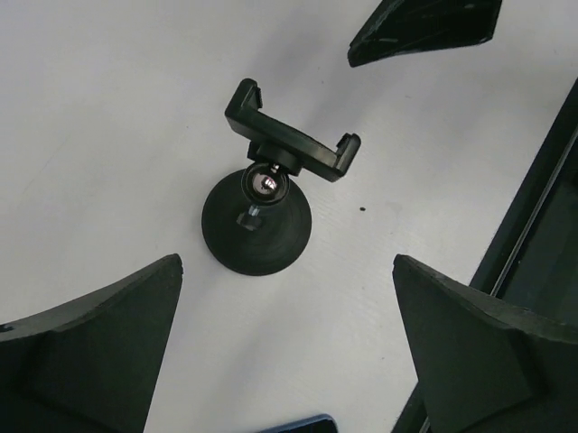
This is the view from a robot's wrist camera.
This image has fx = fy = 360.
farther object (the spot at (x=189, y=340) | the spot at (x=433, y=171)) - the spot at (x=433, y=171)
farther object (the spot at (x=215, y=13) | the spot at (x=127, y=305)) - the spot at (x=215, y=13)
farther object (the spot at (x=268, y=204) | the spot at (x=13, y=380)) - the spot at (x=268, y=204)
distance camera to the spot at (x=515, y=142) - 0.42 m
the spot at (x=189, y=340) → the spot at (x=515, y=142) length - 0.43 m
